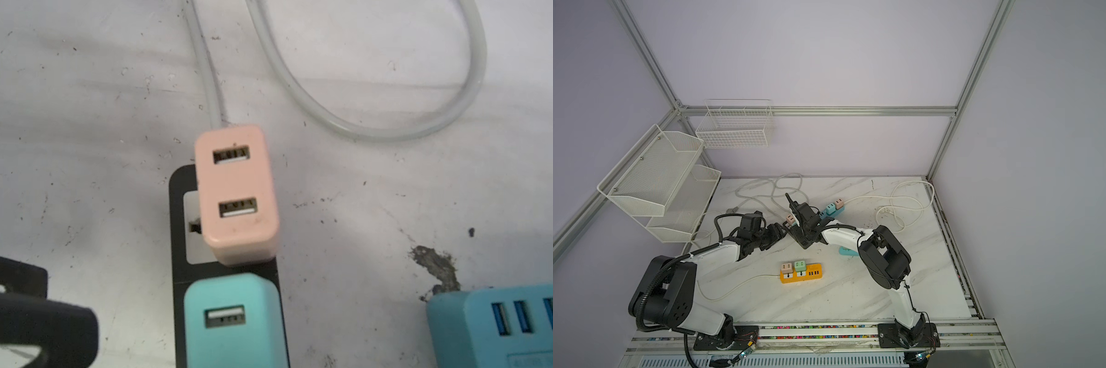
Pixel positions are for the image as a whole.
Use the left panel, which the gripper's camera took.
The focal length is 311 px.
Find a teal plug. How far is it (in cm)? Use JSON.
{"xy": [236, 354], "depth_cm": 8.9}
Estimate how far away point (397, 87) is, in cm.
19.8
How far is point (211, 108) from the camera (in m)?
0.200
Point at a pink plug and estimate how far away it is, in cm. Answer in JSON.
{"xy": [236, 191], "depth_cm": 10.3}
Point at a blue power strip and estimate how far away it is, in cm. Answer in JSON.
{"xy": [471, 335], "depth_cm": 13.0}
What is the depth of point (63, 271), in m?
0.178
